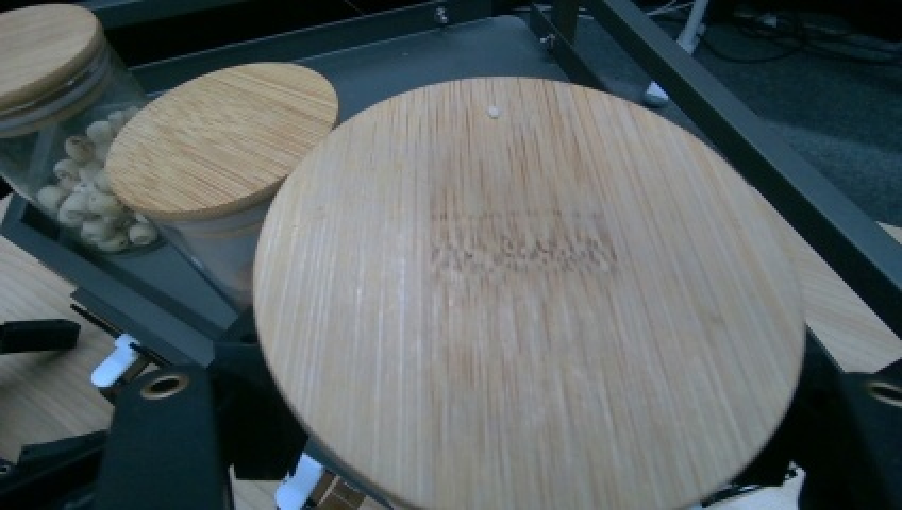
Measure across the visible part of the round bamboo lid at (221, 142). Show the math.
Actual span: about 6.3 cm
Endpoints: (112, 179), (336, 105)
Span in pixels = sqrt((336 - 112)^2 + (179 - 105)^2) = 236 px
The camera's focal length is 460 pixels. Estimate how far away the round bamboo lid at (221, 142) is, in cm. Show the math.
Depth = focal length * actual span / span in pixels = 460 * 6.3 / 236 = 12.3 cm
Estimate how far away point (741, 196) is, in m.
0.08
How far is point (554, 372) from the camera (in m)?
0.06
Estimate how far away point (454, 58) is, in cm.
29.9
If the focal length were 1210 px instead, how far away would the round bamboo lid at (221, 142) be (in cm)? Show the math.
Depth = focal length * actual span / span in pixels = 1210 * 6.3 / 236 = 32.3 cm
